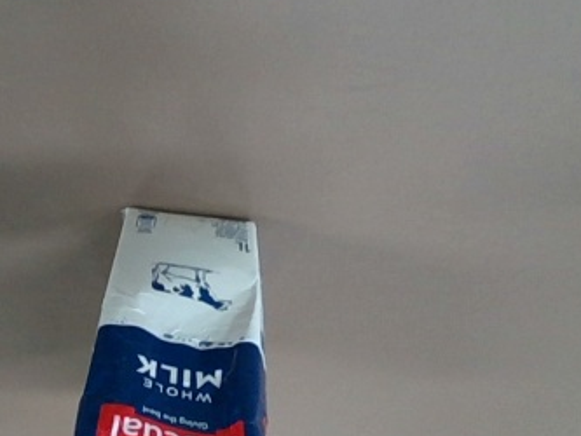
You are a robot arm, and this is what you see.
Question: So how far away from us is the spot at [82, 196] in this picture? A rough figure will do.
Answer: approximately 36 cm

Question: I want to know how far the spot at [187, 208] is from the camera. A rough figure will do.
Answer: approximately 37 cm

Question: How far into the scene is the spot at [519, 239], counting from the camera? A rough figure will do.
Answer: approximately 41 cm

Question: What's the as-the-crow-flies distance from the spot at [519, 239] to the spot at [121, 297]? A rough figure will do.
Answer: approximately 24 cm

